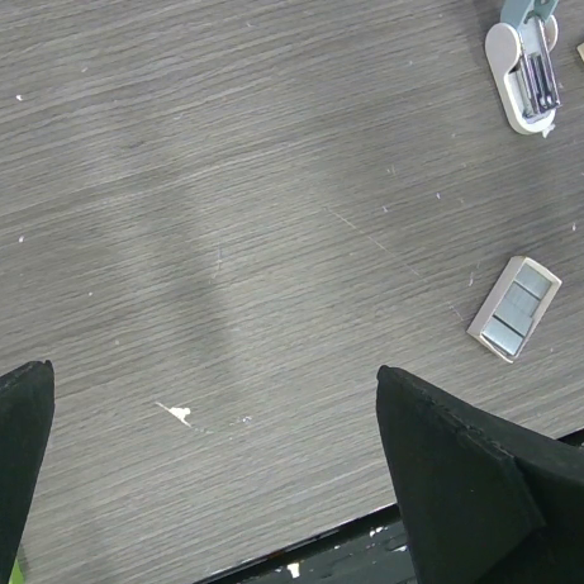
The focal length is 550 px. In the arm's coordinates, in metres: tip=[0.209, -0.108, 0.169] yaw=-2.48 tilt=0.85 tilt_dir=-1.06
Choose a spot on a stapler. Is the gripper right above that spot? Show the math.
Stapler: pixel (523, 37)
Spot straight below the gripper: (170, 329)
Gap right in the picture: about 0.194 m
Gap up in the picture: about 0.162 m
Picture right, in the arm's axes = (cos(yaw), sin(yaw)) = (cos(-2.48), sin(-2.48)) = (-0.789, -0.614)
Picture up, in the arm's axes = (-sin(yaw), cos(yaw)) = (0.614, -0.789)
Move = gap right * picture right + gap up * picture up = 0.194 * (-0.789, -0.614) + 0.162 * (0.614, -0.789) = (-0.054, -0.247) m
Target = tip + move = (0.209, -0.108) + (-0.054, -0.247) = (0.155, -0.355) m
Length of the move = sqrt((-0.054)^2 + (-0.247)^2) = 0.253 m
Lined up (within 0.02 m)? 0.253 >= 0.02, so no
